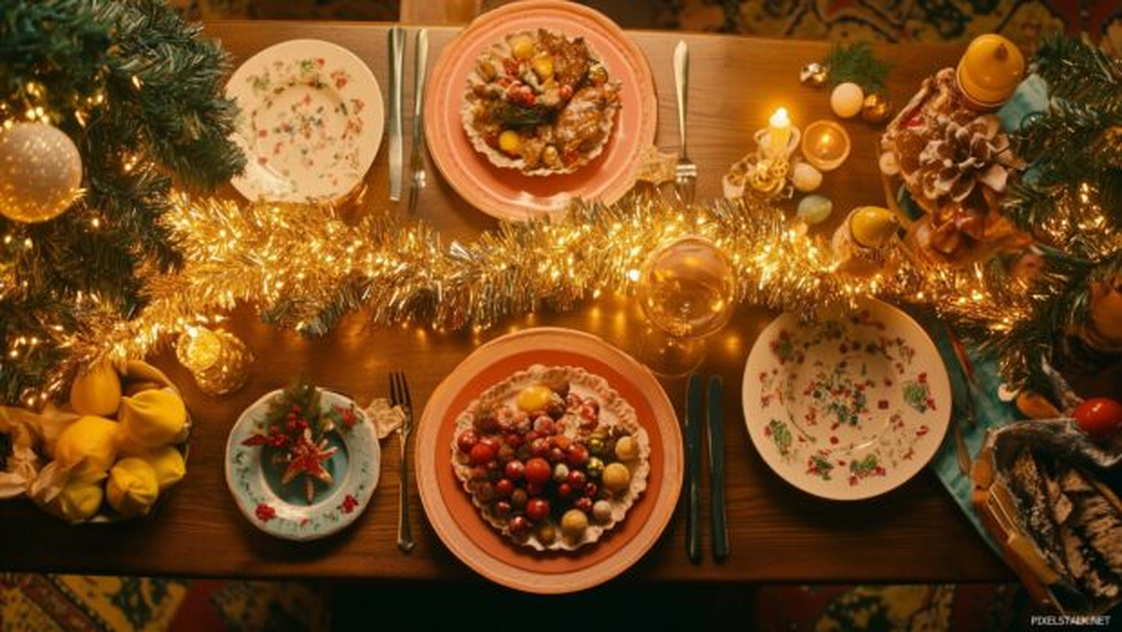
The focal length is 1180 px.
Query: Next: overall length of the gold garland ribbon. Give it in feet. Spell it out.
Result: three feet
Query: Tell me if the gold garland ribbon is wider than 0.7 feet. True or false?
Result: false
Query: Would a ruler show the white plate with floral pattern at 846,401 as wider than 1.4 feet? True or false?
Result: false
